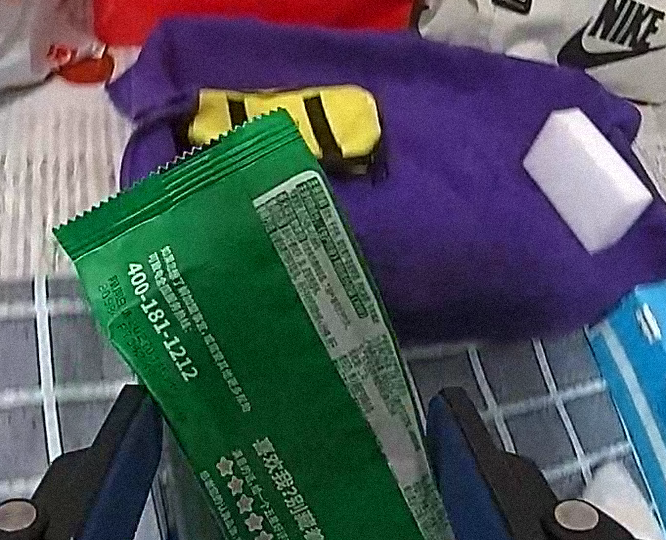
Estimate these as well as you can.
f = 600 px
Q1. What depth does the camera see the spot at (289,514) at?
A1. Looks like 11.2cm.

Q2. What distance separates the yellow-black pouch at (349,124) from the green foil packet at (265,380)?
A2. Approximately 24.9cm.

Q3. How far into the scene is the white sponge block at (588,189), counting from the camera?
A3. I'd estimate 35.5cm.

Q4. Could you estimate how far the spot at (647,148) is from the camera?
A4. Estimated at 47.5cm.

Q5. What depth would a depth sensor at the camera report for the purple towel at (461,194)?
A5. I'd estimate 36.7cm.

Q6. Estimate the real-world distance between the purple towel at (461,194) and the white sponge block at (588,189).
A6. 8.3cm

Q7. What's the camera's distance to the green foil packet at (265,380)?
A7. About 10.9cm.

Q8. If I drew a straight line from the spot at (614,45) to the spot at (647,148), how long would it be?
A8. Somewhere around 9.7cm.

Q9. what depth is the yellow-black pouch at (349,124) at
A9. It's roughly 33.5cm from the lens.

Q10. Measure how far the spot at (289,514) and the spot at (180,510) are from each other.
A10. Close to 8.9cm.

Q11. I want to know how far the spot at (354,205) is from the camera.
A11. I'd say 33.8cm.

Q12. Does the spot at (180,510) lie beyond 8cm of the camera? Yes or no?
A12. yes

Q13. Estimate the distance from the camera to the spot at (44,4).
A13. Roughly 31.6cm.

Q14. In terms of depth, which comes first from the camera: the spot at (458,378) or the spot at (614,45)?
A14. The spot at (458,378) is nearer the lens.

